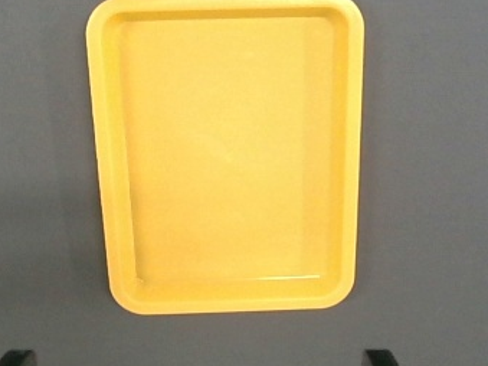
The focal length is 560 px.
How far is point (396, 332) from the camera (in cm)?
65.7
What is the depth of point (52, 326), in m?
0.65
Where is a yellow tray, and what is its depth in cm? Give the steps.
Pixel: (226, 95)
Endpoints: (98, 155), (358, 150)
Size in the image = √((358 - 98)² + (155 - 150)²) = 260 px
Actual size ≈ 26.3 cm
Distance from the camera = focal length · actual size / size in the image = 560 · 26.3 / 260 = 56.6 cm
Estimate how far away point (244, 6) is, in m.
0.53
